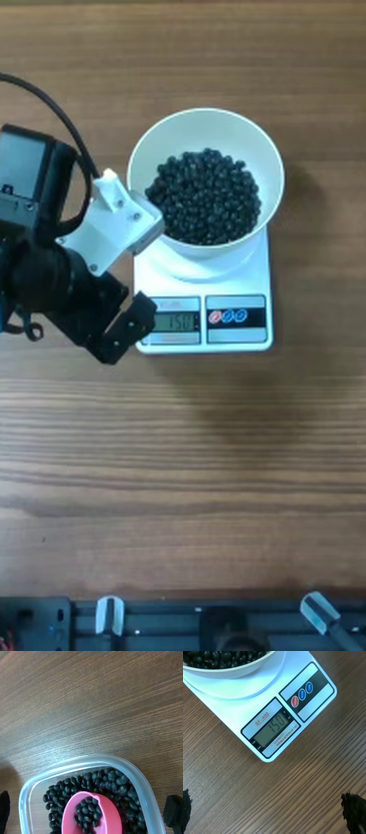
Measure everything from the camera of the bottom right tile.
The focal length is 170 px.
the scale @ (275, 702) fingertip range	16 cm.
